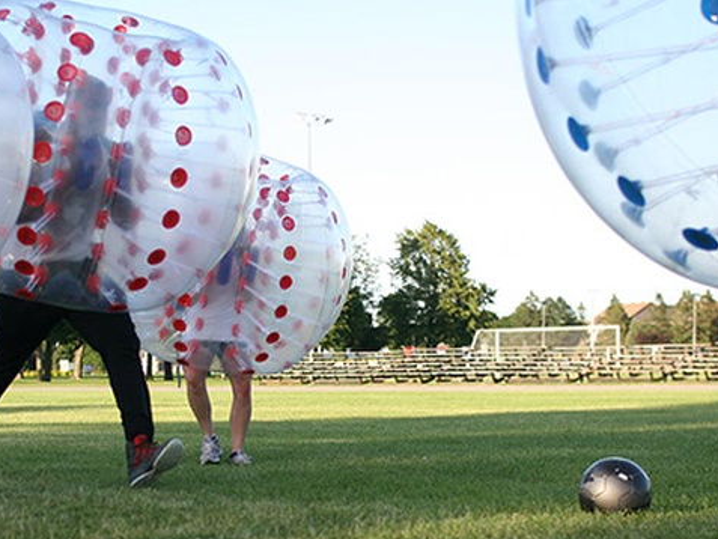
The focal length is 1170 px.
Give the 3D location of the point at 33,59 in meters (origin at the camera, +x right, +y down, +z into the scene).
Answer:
(-1.55, -1.00, 5.52)

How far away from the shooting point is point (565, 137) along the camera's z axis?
13.2 ft

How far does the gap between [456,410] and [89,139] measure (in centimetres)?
1477

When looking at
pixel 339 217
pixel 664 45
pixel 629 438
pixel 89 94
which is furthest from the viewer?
pixel 629 438

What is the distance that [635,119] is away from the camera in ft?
12.3

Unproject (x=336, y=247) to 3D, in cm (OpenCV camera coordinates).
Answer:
(-17, -16, 877)

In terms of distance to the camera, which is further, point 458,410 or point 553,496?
point 458,410

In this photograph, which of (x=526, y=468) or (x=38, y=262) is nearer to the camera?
(x=38, y=262)

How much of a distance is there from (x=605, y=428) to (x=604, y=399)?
11983 mm

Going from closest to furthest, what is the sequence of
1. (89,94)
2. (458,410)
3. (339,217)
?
(89,94)
(339,217)
(458,410)

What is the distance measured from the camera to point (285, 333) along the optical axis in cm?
844

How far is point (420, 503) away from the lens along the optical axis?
581 cm

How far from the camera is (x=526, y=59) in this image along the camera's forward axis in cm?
412

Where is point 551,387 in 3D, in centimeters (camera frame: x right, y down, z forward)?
(632, 389, 3896)

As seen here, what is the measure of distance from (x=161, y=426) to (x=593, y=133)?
443 inches

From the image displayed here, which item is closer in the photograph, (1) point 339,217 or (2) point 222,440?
(1) point 339,217

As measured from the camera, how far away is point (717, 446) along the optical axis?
1055cm

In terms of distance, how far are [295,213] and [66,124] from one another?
336cm

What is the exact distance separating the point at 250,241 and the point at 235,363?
2.88 feet

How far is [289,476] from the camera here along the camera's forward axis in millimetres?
7340

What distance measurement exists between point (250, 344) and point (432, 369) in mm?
42345

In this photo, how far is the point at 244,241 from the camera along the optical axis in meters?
8.30

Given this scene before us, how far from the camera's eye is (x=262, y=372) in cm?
867
